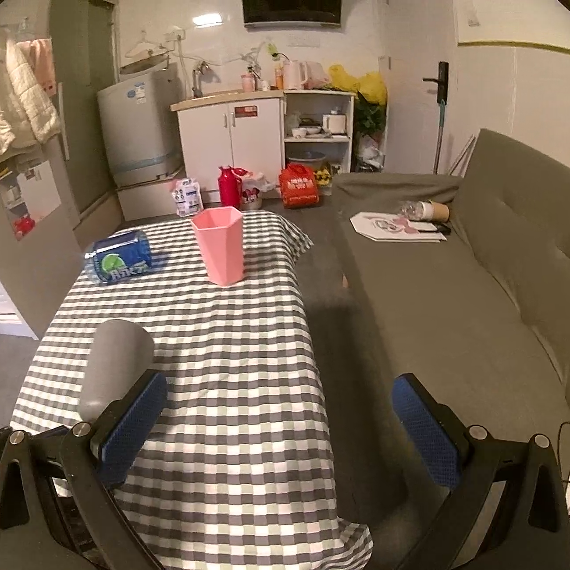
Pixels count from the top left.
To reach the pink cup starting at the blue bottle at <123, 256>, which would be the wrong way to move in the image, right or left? left
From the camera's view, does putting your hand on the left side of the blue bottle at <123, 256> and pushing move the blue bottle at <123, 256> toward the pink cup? yes
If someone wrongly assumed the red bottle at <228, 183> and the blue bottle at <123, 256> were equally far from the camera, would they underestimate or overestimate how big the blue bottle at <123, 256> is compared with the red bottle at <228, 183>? overestimate
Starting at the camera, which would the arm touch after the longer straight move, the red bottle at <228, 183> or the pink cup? the red bottle
